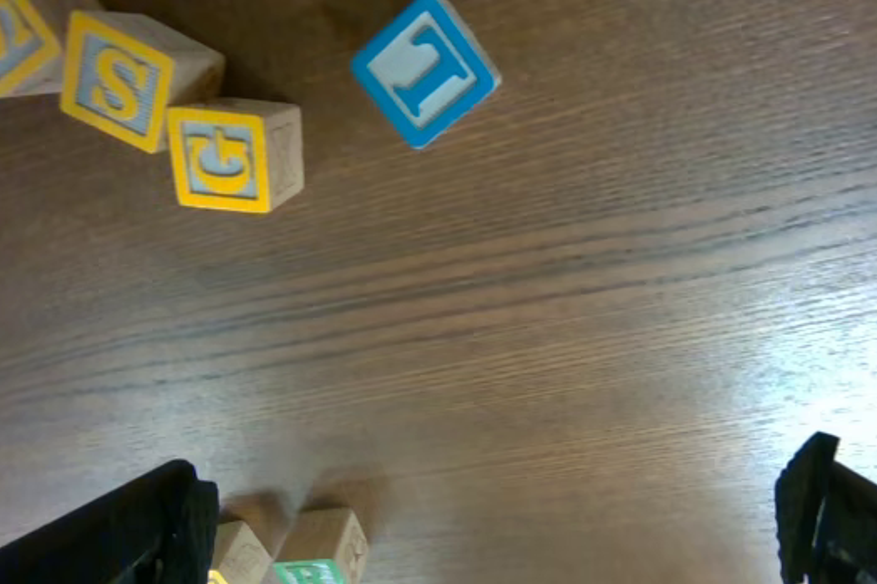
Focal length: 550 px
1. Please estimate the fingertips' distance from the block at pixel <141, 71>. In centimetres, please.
15.0cm
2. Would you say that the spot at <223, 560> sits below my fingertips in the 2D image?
yes
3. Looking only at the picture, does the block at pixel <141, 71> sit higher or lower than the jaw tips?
higher
